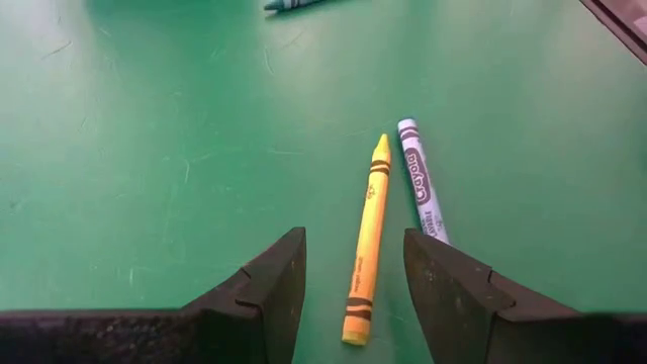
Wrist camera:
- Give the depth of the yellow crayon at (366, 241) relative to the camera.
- 12.3 cm
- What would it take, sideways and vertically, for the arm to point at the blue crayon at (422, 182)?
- 3.0 cm to the right and 1.0 cm up
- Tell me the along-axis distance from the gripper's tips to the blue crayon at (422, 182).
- 3.3 cm
